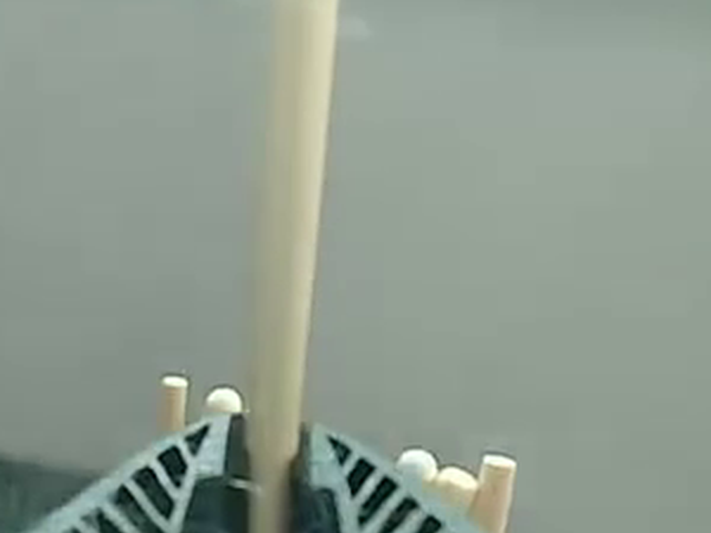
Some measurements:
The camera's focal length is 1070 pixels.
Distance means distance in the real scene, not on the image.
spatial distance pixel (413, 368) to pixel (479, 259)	5.3 centimeters
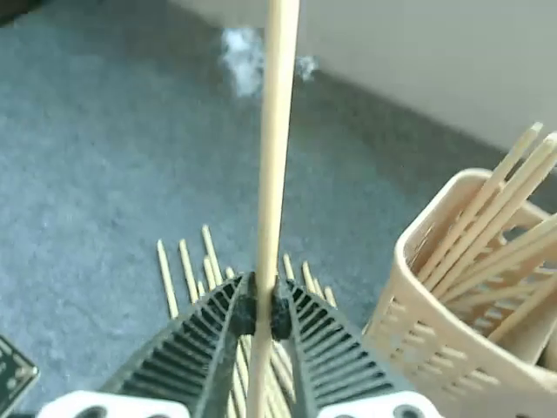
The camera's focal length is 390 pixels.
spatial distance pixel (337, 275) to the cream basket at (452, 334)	17.5 centimeters
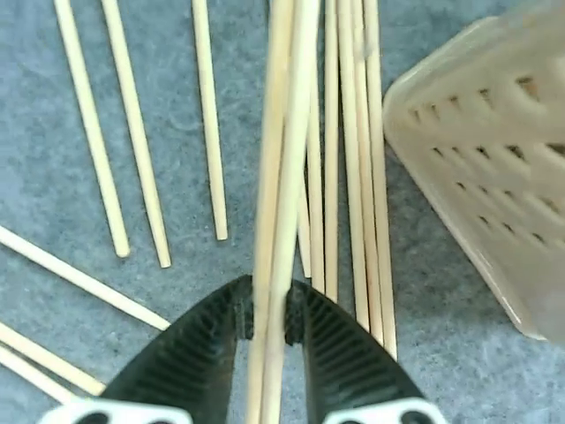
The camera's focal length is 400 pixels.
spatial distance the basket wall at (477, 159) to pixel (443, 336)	10.4 centimeters
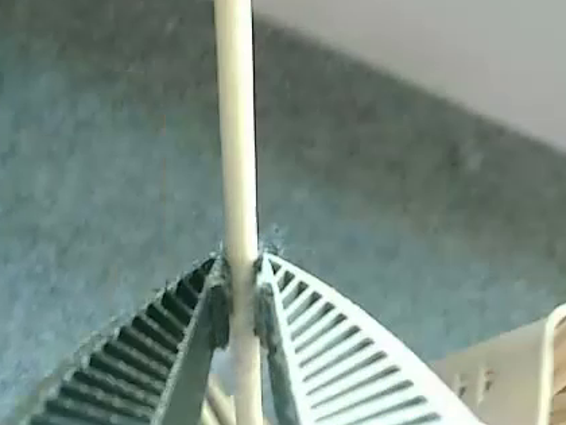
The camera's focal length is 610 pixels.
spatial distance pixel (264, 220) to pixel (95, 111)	11.9 centimeters
